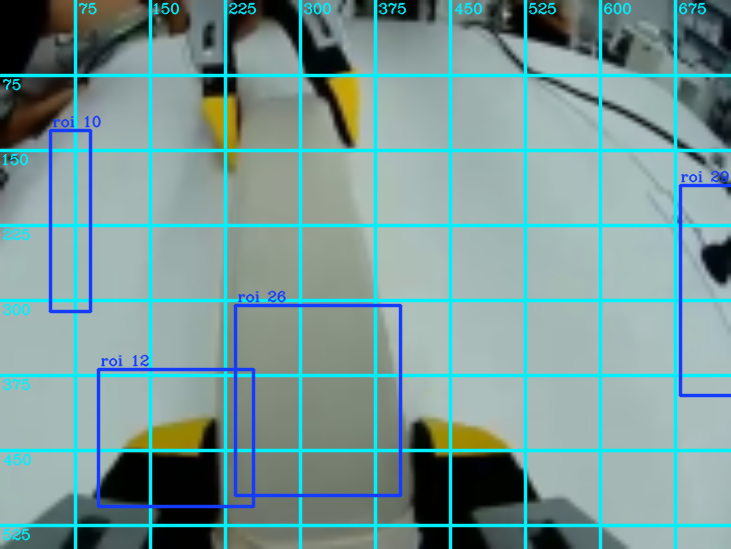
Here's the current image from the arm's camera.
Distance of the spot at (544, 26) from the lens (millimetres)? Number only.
1474
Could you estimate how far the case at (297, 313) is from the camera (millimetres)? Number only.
118
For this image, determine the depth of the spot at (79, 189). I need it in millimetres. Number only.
188
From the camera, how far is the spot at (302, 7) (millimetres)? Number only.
194
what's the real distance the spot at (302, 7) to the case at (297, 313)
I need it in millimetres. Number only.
208
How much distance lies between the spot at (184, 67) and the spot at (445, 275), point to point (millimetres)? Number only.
363
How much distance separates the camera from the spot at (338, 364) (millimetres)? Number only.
108
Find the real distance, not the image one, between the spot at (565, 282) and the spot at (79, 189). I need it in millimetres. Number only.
311
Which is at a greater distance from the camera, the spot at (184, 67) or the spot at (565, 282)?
spot at (184, 67)
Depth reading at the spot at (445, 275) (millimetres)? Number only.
171
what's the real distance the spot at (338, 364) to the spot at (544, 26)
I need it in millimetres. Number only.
2196
